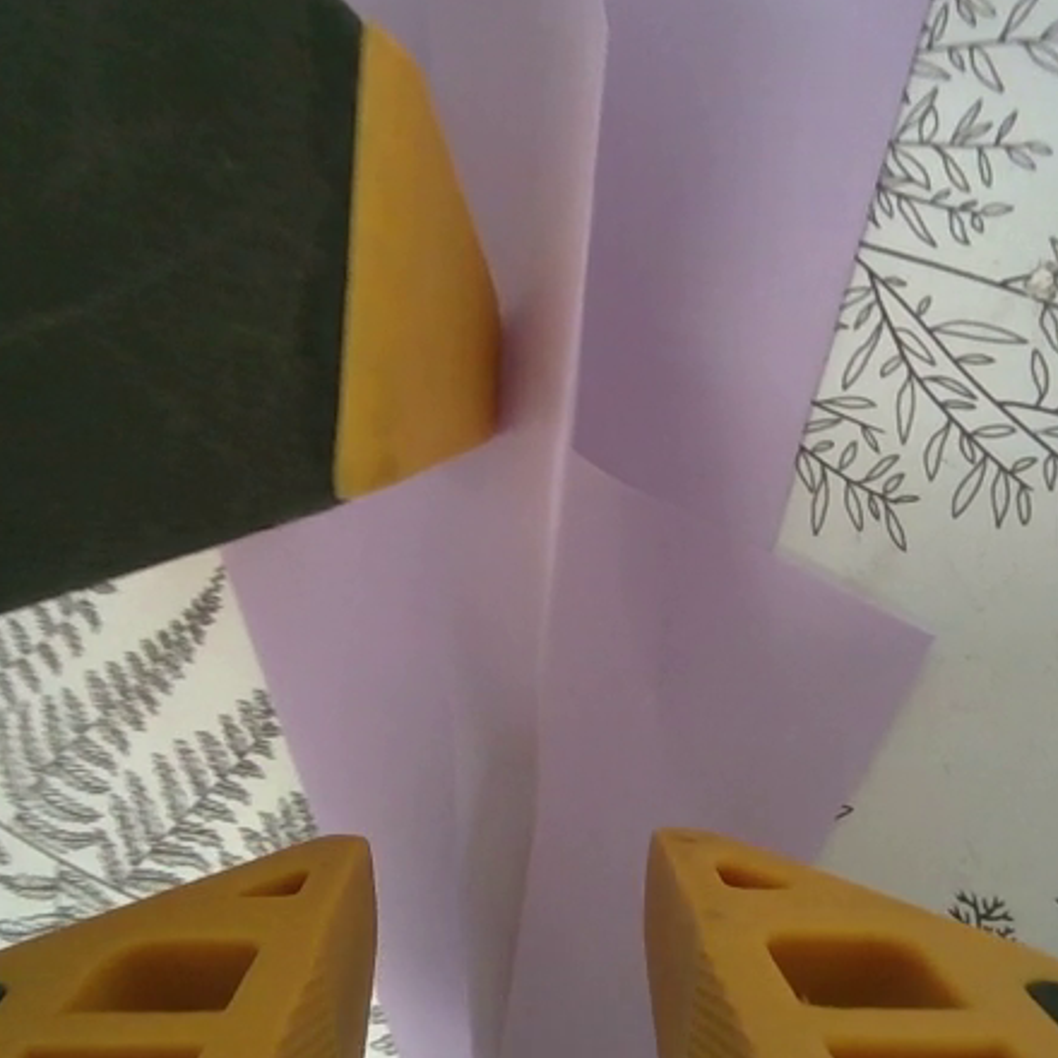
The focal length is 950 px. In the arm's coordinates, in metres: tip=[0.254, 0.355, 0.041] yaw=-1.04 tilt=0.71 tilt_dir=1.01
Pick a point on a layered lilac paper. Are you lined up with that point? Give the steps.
Layered lilac paper: pixel (542, 652)
Spot straight below the gripper: (592, 840)
Gap right in the image ≈ -0.006 m
Gap up in the image ≈ 0.023 m
Image right, in the arm's axes = (cos(yaw), sin(yaw)) = (cos(-1.04), sin(-1.04)) = (0.506, -0.862)
Image up, in the arm's axes = (-sin(yaw), cos(yaw)) = (0.862, 0.506)
Move = gap right × image right + gap up × image up = -0.006 × (0.506, -0.862) + 0.023 × (0.862, 0.506) = (0.017, 0.017) m
New position = tip + move = (0.254, 0.355) + (0.017, 0.017) = (0.271, 0.372) m
Length of the move = √(0.017² + 0.017²) = 0.024 m
Lined up (within 0.02 m)? 0.024 ≥ 0.02, so no
